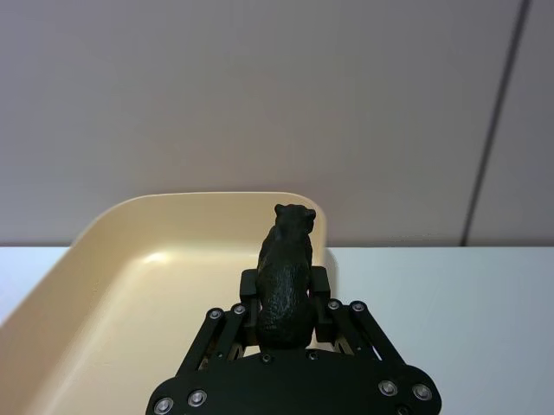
The distance from the camera to the surface at (x=377, y=316) is 0.318 meters.
The distance from the surface at (x=528, y=151) to the surface at (x=135, y=85) is 0.342 meters.
A straight line from the surface at (x=377, y=316) to the surface at (x=403, y=347) would be 0.035 meters long.
The surface at (x=528, y=151) is at a depth of 0.286 meters.
Measured in 3D, the distance from the surface at (x=505, y=31) to the surface at (x=359, y=17) is 0.100 meters.
